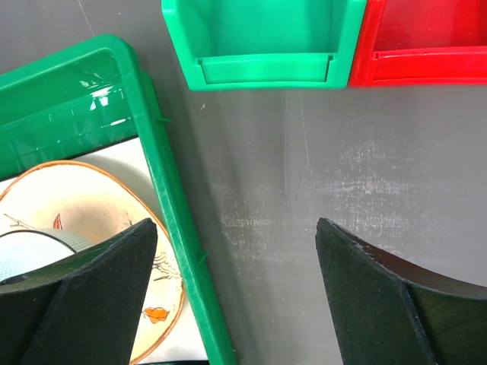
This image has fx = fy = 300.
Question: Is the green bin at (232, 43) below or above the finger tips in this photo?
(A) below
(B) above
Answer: (B) above

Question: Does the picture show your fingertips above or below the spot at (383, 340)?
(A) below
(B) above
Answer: (B) above

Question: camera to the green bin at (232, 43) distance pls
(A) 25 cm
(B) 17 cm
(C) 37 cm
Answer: (A) 25 cm

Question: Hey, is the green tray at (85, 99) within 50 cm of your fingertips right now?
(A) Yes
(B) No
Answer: (A) Yes

